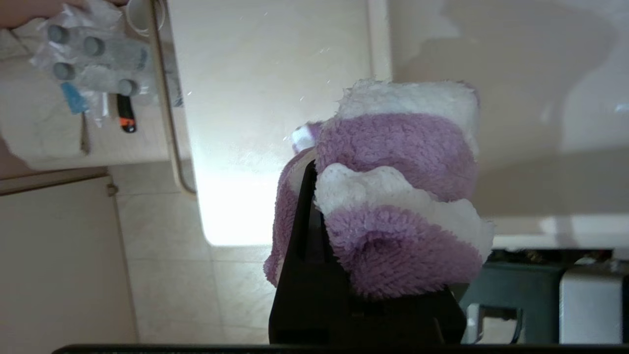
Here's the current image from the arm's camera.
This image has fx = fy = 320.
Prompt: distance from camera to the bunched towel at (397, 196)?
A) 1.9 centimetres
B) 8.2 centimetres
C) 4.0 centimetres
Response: B

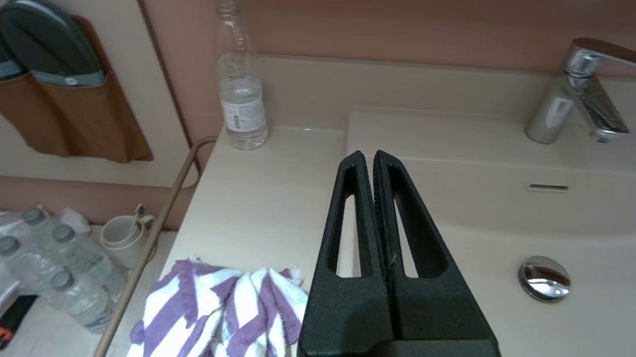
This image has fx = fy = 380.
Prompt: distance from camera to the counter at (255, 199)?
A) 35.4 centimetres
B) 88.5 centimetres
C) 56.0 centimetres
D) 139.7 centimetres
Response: C

